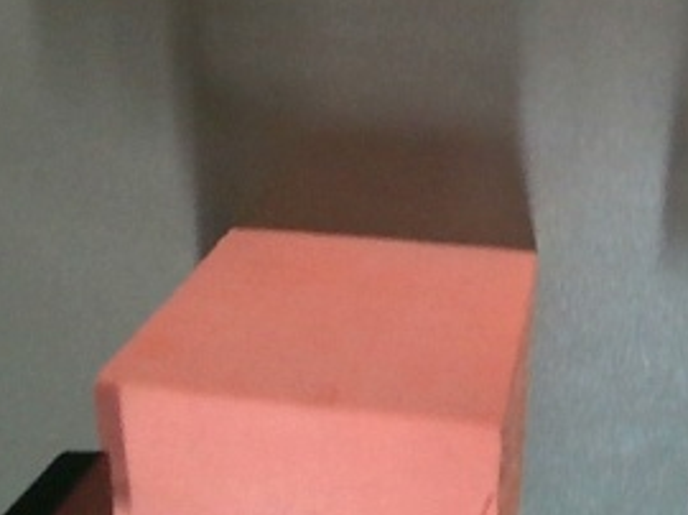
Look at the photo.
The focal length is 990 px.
Is pixel x=378, y=166 nearer the camera than the orange block near x=319, y=498, or is it the reverse? Return JSON.
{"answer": "orange block near x=319, y=498"}
Camera distance of pixel x=228, y=429 in centimeters? Return JSON.
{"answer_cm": 15.0}
I'd like to know which is nearer the camera: pixel x=169, y=437 or pixel x=638, y=355. Return JSON.
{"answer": "pixel x=169, y=437"}
So how far away from us is pixel x=210, y=95 in this picture in centimeters? Return JSON.
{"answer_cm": 19.5}
Distance of pixel x=335, y=284 from the lens in centimeters? Return JSON.
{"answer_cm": 18.1}
Work out how far pixel x=296, y=207 is from the camera's viewpoint. In centimeters, please. Return JSON.
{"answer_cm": 20.0}
How far off is the orange block near x=319, y=498 from pixel x=228, y=429 in centimeters? Return JSON.
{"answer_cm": 1.7}
